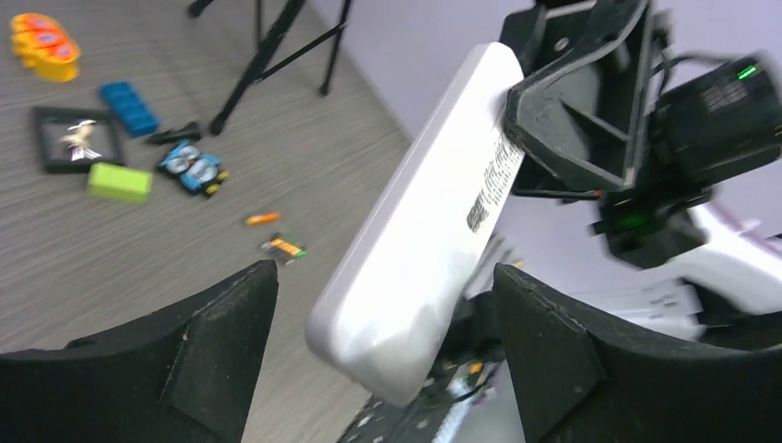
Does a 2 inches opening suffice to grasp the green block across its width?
Yes.
